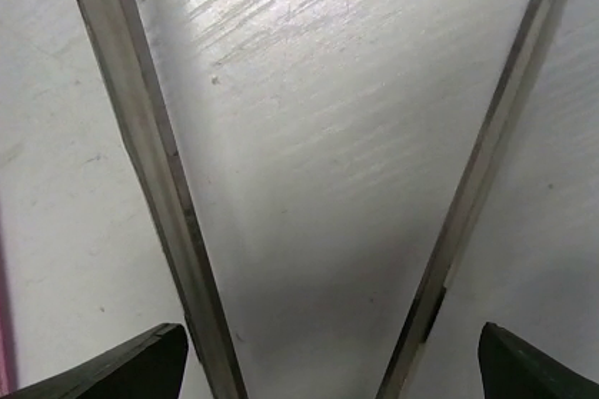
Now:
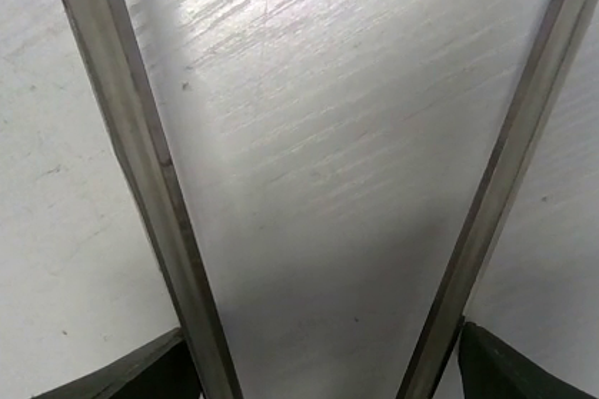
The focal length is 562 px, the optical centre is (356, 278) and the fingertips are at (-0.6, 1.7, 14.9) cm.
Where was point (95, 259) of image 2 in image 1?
[129, 241]
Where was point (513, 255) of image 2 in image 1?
[520, 241]
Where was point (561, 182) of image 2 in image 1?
[566, 170]
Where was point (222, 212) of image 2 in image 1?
[244, 197]
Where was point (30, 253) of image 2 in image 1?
[72, 235]
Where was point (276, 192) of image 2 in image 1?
[297, 178]
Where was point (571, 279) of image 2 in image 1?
[575, 265]
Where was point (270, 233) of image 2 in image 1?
[290, 217]
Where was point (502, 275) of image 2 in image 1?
[506, 261]
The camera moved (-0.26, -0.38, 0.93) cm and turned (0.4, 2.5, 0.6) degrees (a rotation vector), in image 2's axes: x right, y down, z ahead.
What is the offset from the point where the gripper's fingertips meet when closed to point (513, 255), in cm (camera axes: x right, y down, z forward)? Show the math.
Same point in image 1: (520, 241)
Lens distortion: small
Corrected for the turn = (520, 241) rotated by (-0.4, -2.5, -0.6) degrees = (493, 244)
Disparity in x = 493 - 513 = -20 px
Pixels from centre = 493 - 356 = 137 px
Depth = (focal length · move right - pixels from centre · move ahead) / disparity = (562 · (-0.26) - 137 · 0.93) / (-20) = (-146.12 - 127.41) / (-20) = -273.53 / (-20) = 13.7 cm
Right of the camera = (x - centre x) · depth / focal length = (513 - 356) · 13.7 / 562 = 3.8 cm
Down from the camera = (y - centre y) · depth / focal length = (255 - 278) · 13.7 / 562 = -0.6 cm
From the fingertips = (right, down, depth) - fingertips = (3.8, -0.6, 13.7) - (-0.6, 1.7, 14.9) = (4.4, -2.3, -1.2) cm
Between the fingers? no
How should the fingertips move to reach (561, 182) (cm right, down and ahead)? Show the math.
Same point in image 1: (566, 170)
Lens distortion: small
Corrected for the turn = (566, 170) rotated by (-0.4, -2.5, -0.6) degrees = (537, 174)
Disparity in x = 537 - 561 = -24 px
Pixels from centre = 537 - 356 = 181 px
Depth = (focal length · move right - pixels from centre · move ahead) / disparity = (562 · (-0.26) - 181 · 0.93) / (-24) = (-146.12 - 168.33) / (-24) = -314.45 / (-24) = 13.1 cm
Right of the camera = (x - centre x) · depth / focal length = (561 - 356) · 13.1 / 562 = 4.8 cm
Down from the camera = (y - centre y) · depth / focal length = (182 - 278) · 13.1 / 562 = -2.2 cm
From the fingertips = (right, down, depth) - fingertips = (4.8, -2.2, 13.1) - (-0.6, 1.7, 14.9) = (5.4, -3.9, -1.8) cm
Between the fingers? no
